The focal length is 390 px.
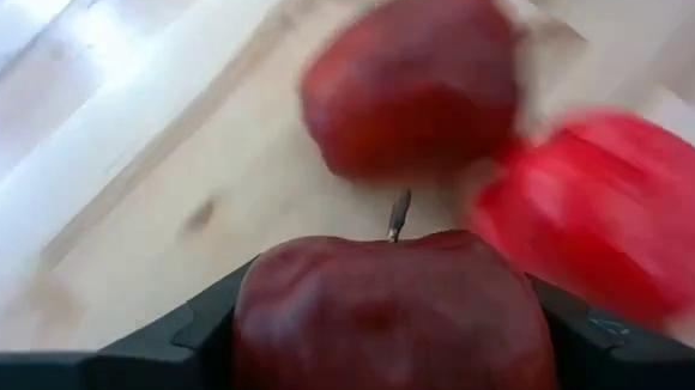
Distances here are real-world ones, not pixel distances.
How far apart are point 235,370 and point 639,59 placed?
0.804ft

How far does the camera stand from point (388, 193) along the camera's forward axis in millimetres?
193

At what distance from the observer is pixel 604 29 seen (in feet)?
0.69

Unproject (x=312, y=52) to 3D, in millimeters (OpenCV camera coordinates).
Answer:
(-19, -78, 212)

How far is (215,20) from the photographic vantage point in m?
0.22

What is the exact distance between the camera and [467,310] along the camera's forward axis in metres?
0.07

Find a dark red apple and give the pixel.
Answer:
(391, 331)

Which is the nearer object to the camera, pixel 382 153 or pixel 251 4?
pixel 382 153

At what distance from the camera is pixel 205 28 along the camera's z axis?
218 mm

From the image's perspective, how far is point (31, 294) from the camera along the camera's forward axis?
0.610 ft

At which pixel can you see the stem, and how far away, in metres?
(398, 213), 0.189 metres

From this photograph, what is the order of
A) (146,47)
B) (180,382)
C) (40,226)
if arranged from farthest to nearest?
1. (146,47)
2. (40,226)
3. (180,382)

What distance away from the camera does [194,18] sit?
0.721ft

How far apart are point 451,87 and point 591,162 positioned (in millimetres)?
55

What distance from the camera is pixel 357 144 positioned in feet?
0.47

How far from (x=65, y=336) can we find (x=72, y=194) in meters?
0.07

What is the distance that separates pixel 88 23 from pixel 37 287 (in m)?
0.15

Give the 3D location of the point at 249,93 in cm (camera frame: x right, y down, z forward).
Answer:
(-5.2, -5.4, 20.8)

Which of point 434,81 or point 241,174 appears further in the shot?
point 241,174
